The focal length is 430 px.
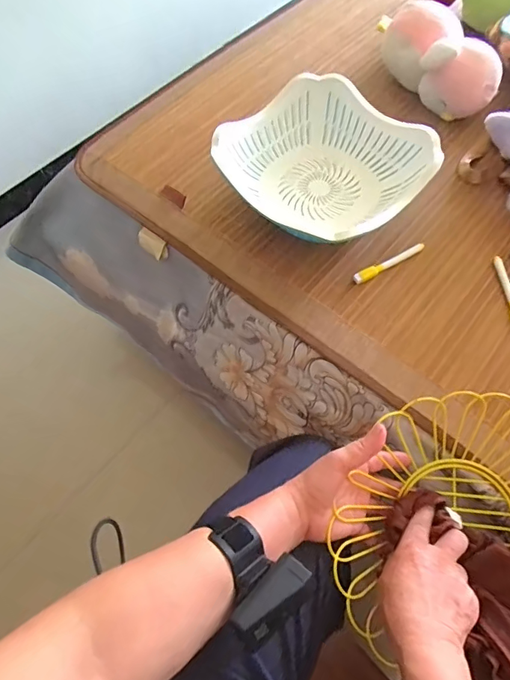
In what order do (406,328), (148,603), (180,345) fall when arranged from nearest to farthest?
(148,603)
(406,328)
(180,345)

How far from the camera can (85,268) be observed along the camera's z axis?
78.1 cm

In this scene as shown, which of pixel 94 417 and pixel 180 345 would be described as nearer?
pixel 180 345

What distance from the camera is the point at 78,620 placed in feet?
0.921

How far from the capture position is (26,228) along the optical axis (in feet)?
2.702

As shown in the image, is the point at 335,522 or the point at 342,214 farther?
the point at 342,214

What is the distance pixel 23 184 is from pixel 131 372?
69.1 cm

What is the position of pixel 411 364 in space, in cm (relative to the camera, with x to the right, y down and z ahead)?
(19.2, 3.1, 53.2)

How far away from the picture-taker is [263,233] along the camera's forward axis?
0.632 meters

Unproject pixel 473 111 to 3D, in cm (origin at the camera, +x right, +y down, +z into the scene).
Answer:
(35.2, -36.9, 69.6)

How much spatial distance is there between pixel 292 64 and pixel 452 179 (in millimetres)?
398

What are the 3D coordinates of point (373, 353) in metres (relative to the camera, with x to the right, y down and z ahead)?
(0.148, 0.017, 0.538)

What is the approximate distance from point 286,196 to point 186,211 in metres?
0.153

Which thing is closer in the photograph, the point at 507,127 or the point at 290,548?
the point at 290,548

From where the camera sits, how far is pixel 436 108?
0.731 meters

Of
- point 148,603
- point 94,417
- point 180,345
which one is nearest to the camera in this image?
point 148,603

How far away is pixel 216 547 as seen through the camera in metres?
0.356

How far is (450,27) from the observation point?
0.706 meters

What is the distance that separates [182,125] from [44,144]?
0.746 metres

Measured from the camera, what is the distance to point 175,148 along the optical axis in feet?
2.389

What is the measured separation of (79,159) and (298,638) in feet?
2.481

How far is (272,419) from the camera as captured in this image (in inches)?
24.90

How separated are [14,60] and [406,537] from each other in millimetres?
1188
